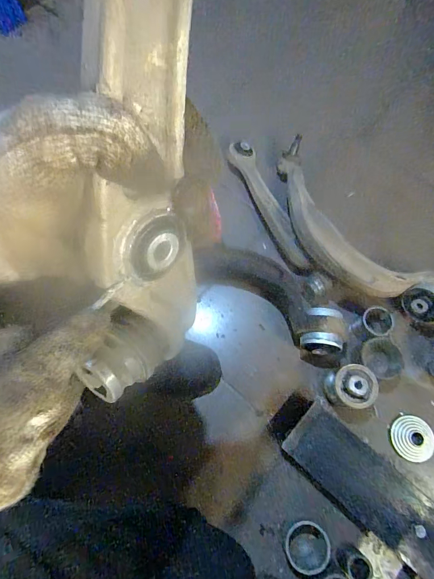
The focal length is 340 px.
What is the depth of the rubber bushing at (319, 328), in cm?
62.3
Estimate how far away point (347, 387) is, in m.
0.565
